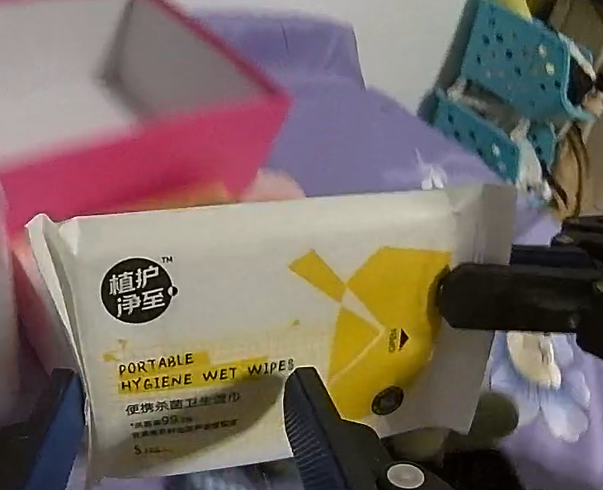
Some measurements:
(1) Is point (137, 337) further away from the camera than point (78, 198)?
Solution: no
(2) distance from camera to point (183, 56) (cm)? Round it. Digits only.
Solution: 33
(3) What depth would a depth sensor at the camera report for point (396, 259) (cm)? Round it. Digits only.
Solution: 13
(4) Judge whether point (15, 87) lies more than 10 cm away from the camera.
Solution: yes
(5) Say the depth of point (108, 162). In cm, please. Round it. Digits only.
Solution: 21
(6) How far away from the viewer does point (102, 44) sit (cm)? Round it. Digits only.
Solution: 35
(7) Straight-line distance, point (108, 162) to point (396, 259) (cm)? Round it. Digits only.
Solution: 14
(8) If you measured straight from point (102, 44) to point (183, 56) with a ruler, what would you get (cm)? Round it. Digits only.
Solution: 8
